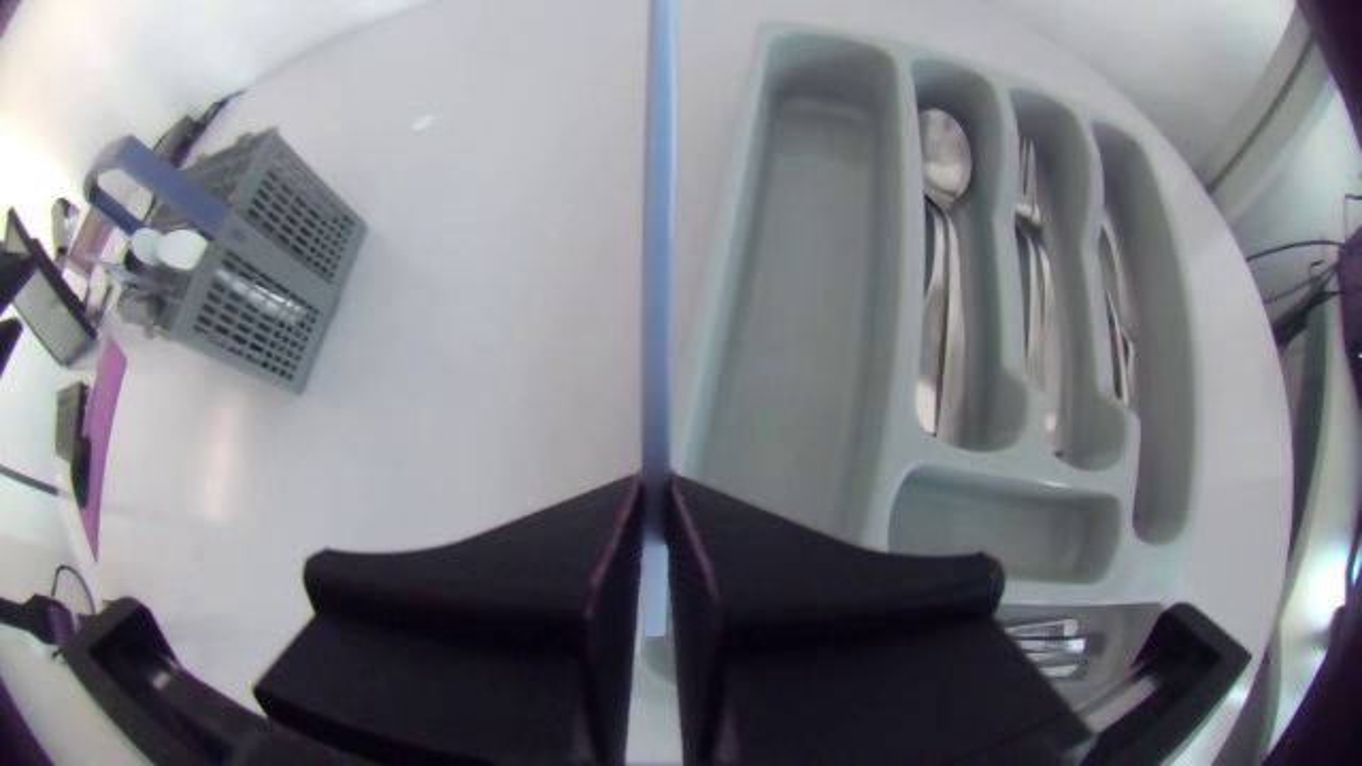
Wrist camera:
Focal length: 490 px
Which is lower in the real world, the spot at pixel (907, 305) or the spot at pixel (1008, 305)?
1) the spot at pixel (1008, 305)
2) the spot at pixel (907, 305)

1

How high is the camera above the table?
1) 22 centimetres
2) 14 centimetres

1

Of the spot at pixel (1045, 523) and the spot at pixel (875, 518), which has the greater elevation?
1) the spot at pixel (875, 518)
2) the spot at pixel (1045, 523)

1

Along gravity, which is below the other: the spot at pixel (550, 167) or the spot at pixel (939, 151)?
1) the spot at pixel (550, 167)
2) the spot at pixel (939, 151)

1

